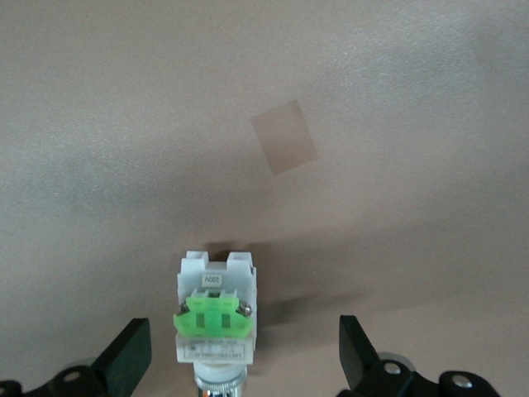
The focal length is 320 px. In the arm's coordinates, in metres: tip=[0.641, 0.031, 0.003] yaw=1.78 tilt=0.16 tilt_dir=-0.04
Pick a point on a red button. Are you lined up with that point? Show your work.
Red button: pixel (213, 318)
Where the gripper would land: (246, 323)
Error right in the picture: about -0.014 m
Error up in the picture: about 0.013 m
Picture right, in the arm's axes = (cos(yaw), sin(yaw)) = (cos(1.78), sin(1.78)) = (-0.208, 0.978)
Picture up, in the arm's axes = (-sin(yaw), cos(yaw)) = (-0.978, -0.208)
Move = error right * picture right + error up * picture up = -0.014 * (-0.208, 0.978) + 0.013 * (-0.978, -0.208) = (-0.010, -0.016) m
Goal = tip + move = (0.641, 0.031) + (-0.010, -0.016) = (0.631, 0.015) m
Length of the move = sqrt((-0.010)^2 + (-0.016)^2) = 0.019 m
Lined up (within 0.02 m)? 0.019 < 0.02, so yes
